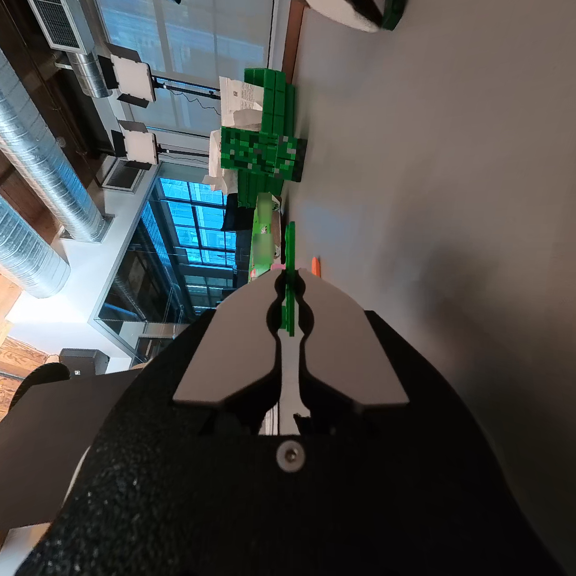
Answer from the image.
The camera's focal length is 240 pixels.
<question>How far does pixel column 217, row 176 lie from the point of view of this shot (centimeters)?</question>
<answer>Roughly 64.9 cm</answer>
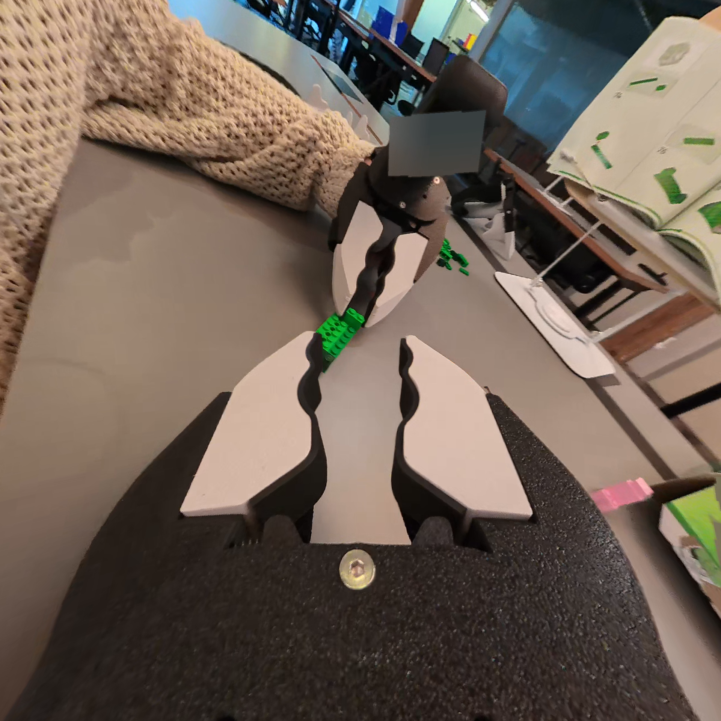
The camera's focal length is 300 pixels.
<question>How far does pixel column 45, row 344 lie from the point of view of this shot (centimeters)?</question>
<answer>Roughly 14.8 cm</answer>
